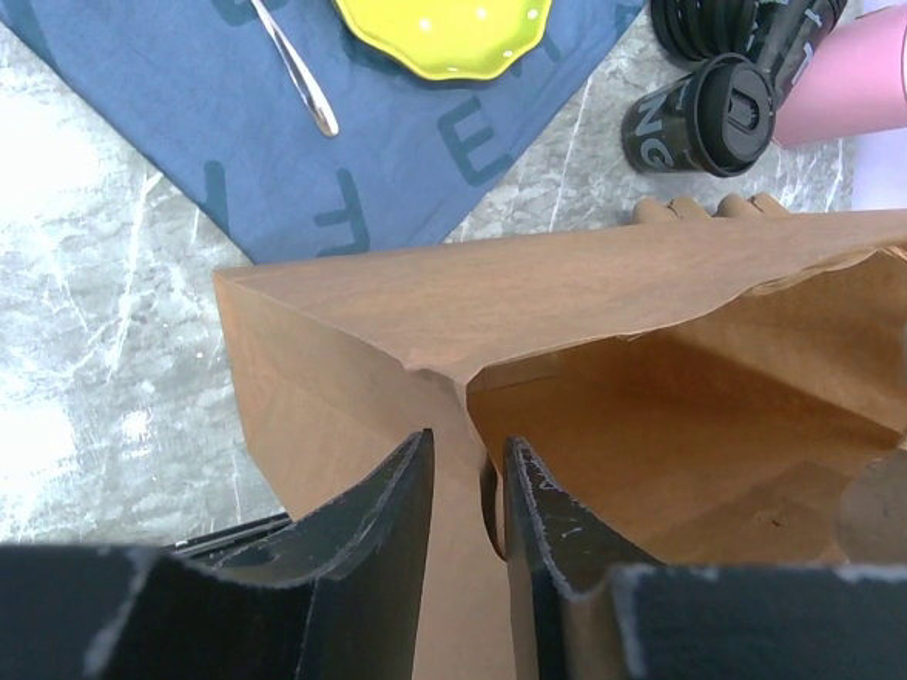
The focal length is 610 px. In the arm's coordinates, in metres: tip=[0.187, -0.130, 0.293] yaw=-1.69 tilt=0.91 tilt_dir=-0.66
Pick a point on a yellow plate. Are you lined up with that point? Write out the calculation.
Yellow plate: pixel (448, 39)
Going straight down, the gripper lands at: (467, 445)
Error right in the image ≈ 0.142 m (measured in the arm's xy plane; from this camera angle, the point appears left of the landing spot)
Error up in the image ≈ 0.210 m
Image right, in the arm's axes = (cos(yaw), sin(yaw)) = (cos(-1.69), sin(-1.69)) = (-0.119, -0.993)
Image up, in the arm's axes = (-sin(yaw), cos(yaw)) = (0.993, -0.119)
Move = error right · image right + error up · image up = 0.142 · (-0.119, -0.993) + 0.210 · (0.993, -0.119) = (0.192, -0.166) m
Goal = tip + move = (0.187, -0.130) + (0.192, -0.166) = (0.379, -0.296) m
Length of the move = √(0.192² + (-0.166)²) = 0.254 m
Lined up (within 0.02 m)? 0.254 ≥ 0.02, so no
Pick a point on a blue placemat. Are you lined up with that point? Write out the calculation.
Blue placemat: pixel (187, 76)
Going straight down, the gripper lands at: (467, 445)
Error right in the image ≈ -0.023 m
Error up in the image ≈ 0.157 m
Image right, in the arm's axes = (cos(yaw), sin(yaw)) = (cos(-1.69), sin(-1.69)) = (-0.119, -0.993)
Image up, in the arm's axes = (-sin(yaw), cos(yaw)) = (0.993, -0.119)
Move = error right · image right + error up · image up = -0.023 · (-0.119, -0.993) + 0.157 · (0.993, -0.119) = (0.159, 0.004) m
Goal = tip + move = (0.187, -0.130) + (0.159, 0.004) = (0.346, -0.126) m
Length of the move = √(0.159² + 0.004²) = 0.159 m
Lined up (within 0.02 m)? 0.159 ≥ 0.02, so no
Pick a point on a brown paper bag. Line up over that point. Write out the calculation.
Brown paper bag: pixel (701, 370)
Going straight down, the gripper lands at: (467, 445)
Error right in the image ≈ 0.232 m
Error up in the image ≈ -0.010 m (measured in the arm's xy plane; from this camera angle, the point appears above the landing spot)
Image right, in the arm's axes = (cos(yaw), sin(yaw)) = (cos(-1.69), sin(-1.69)) = (-0.119, -0.993)
Image up, in the arm's axes = (-sin(yaw), cos(yaw)) = (0.993, -0.119)
Move = error right · image right + error up · image up = 0.232 · (-0.119, -0.993) + (-0.010) · (0.993, -0.119) = (-0.038, -0.229) m
Goal = tip + move = (0.187, -0.130) + (-0.038, -0.229) = (0.149, -0.359) m
Length of the move = √((-0.038)² + (-0.229)²) = 0.232 m
Lined up already (within 0.02 m)? 0.232 ≥ 0.02, so no
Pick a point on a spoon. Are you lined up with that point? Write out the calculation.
Spoon: pixel (316, 104)
Going straight down, the gripper lands at: (467, 445)
Error right in the image ≈ 0.051 m (measured in the arm's xy plane; from this camera angle, the point appears left of the landing spot)
Error up in the image ≈ 0.154 m
Image right, in the arm's axes = (cos(yaw), sin(yaw)) = (cos(-1.69), sin(-1.69)) = (-0.119, -0.993)
Image up, in the arm's axes = (-sin(yaw), cos(yaw)) = (0.993, -0.119)
Move = error right · image right + error up · image up = 0.051 · (-0.119, -0.993) + 0.154 · (0.993, -0.119) = (0.147, -0.069) m
Goal = tip + move = (0.187, -0.130) + (0.147, -0.069) = (0.334, -0.199) m
Length of the move = √(0.147² + (-0.069)²) = 0.162 m
Lined up (within 0.02 m)? 0.162 ≥ 0.02, so no
